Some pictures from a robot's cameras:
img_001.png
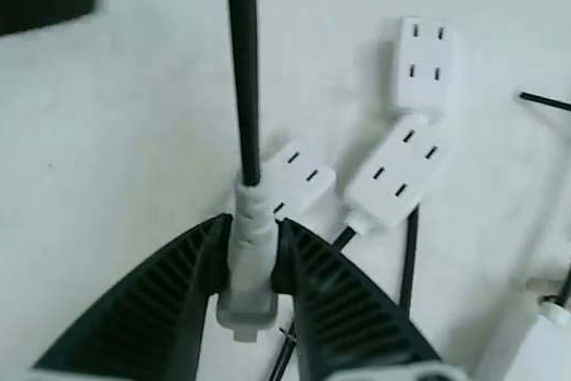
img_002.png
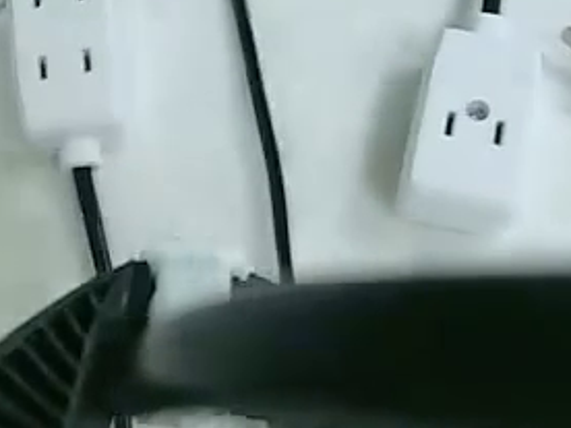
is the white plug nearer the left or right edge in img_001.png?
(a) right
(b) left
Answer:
(a)
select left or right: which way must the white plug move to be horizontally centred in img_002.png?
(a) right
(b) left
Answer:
(b)
